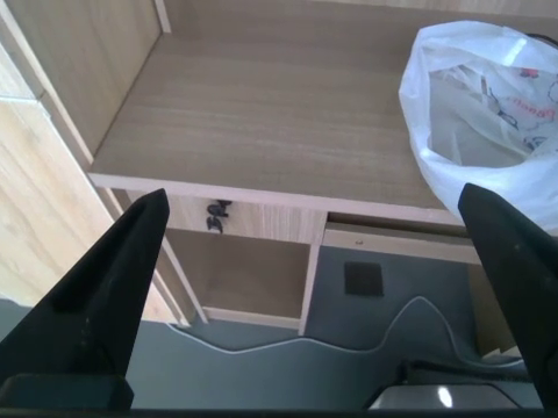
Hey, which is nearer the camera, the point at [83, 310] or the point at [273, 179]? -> The closer one is the point at [83, 310].
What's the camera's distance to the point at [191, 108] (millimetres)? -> Close to 566 millimetres.
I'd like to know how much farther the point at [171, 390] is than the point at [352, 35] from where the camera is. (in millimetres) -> Depth difference is 317 millimetres.
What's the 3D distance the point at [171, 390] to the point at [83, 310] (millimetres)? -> 1058 millimetres
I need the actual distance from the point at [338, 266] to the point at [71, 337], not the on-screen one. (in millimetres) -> I get 1157 millimetres.
